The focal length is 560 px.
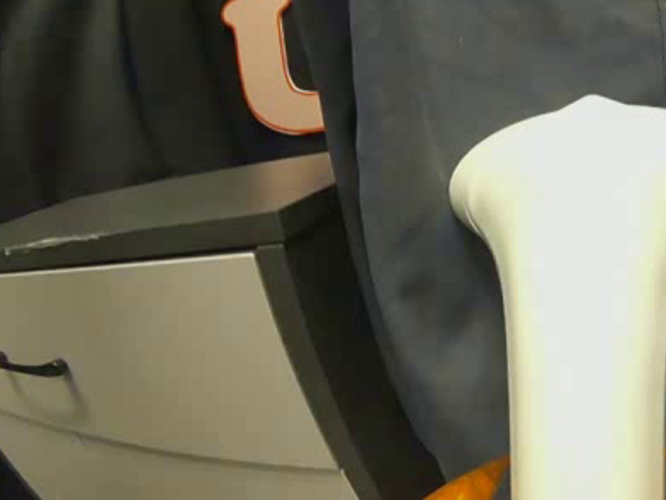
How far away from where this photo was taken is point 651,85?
0.630 ft

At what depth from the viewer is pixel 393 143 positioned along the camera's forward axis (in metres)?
0.240

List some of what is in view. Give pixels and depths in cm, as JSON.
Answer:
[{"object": "white garment steamer", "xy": [590, 368], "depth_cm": 11.1}]

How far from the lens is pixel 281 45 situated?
979 mm

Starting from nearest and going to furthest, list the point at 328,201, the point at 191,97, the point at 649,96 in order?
the point at 649,96 < the point at 328,201 < the point at 191,97

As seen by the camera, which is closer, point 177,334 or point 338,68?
point 338,68

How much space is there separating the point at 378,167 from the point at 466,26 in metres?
0.081

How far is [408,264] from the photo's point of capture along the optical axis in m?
0.249

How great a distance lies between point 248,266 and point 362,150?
92 mm

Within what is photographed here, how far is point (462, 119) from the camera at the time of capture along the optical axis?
0.762 ft

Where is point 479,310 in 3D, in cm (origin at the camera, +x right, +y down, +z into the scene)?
(6.6, 3.2, 24.6)

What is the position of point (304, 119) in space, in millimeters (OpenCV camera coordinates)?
(-64, -265, 1008)

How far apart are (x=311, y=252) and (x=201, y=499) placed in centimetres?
27.8

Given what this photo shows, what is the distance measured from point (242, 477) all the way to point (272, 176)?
0.249 metres

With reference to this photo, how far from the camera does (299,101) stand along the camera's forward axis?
1000mm

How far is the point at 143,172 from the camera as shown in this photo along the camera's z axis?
1180mm

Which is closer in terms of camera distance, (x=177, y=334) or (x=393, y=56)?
(x=393, y=56)

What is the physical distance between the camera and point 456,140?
9.24 inches
